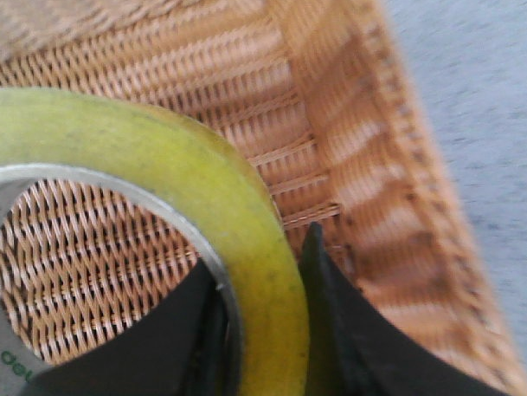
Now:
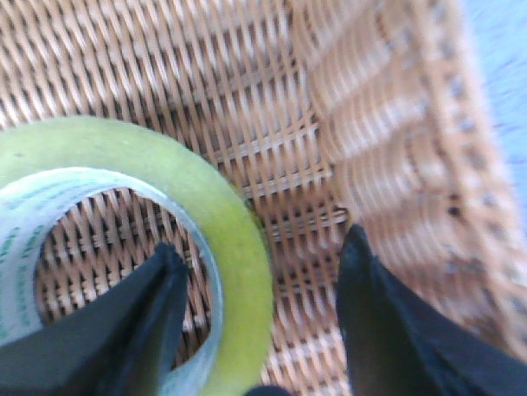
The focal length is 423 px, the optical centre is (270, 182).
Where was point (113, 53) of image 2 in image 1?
[157, 92]
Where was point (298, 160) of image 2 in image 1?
[300, 168]
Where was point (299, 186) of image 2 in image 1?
[301, 188]
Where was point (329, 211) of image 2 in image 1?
[325, 207]
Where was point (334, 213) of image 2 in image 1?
[329, 208]
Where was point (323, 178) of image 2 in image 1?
[320, 181]
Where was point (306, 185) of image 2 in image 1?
[307, 186]
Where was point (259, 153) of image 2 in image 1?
[269, 163]
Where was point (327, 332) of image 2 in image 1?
hidden
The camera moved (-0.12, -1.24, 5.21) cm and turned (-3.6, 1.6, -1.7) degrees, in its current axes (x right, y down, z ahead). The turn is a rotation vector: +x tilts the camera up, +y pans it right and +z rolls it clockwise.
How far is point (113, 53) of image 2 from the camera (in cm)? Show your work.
In image 1: (157, 92)
Lens distortion: small
Corrected for the turn = (157, 92) rotated by (3.6, -1.6, 1.7) degrees = (146, 59)
Disparity in x = 146 - 113 = 33 px
Pixels from centre = 146 - 270 = -124 px
Depth = (focal length * move right - pixels from centre * move ahead) / disparity = (423 * (-0.12) - (-124) * 5.21) / 33 = (-50.76 - (-646.04)) / 33 = 595.28 / 33 = 18.0 cm
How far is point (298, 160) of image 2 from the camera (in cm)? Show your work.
In image 1: (300, 168)
Lens distortion: small
Corrected for the turn = (300, 168) rotated by (3.6, -1.6, 1.7) degrees = (289, 142)
Disparity in y = 142 - 160 = -18 px
Pixels from centre = 142 - 182 = -40 px
Depth = (focal length * move down - pixels from centre * move ahead) / disparity = (423 * (-1.24) - (-40) * 5.21) / (-18) = (-524.52 - (-208.4)) / (-18) = -316.12 / (-18) = 17.6 cm
